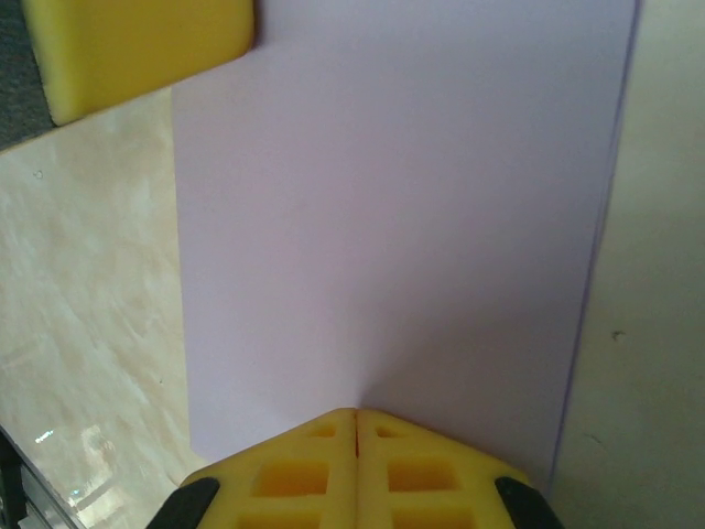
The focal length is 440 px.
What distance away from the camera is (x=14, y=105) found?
62 millimetres

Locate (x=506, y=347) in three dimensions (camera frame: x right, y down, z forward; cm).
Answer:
(2.6, 1.3, 7.2)

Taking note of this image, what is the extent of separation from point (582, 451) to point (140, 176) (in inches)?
4.92

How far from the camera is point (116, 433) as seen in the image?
0.563 feet

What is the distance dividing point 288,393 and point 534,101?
0.269ft

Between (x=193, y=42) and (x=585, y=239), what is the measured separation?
0.072 meters

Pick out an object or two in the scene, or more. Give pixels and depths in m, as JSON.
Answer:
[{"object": "paper", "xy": [386, 220], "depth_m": 0.080}]

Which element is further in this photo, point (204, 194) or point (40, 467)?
point (40, 467)

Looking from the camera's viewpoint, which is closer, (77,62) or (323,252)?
(77,62)

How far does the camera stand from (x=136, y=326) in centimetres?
14.4

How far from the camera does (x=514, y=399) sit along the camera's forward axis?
7.3cm

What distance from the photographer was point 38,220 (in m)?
0.173

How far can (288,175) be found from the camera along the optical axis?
91 mm

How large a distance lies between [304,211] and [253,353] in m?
0.042

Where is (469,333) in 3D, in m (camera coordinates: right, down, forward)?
(0.020, 0.011, 0.075)

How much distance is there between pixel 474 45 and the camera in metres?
0.065

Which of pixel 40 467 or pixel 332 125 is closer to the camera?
pixel 332 125

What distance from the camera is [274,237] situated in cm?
9.8
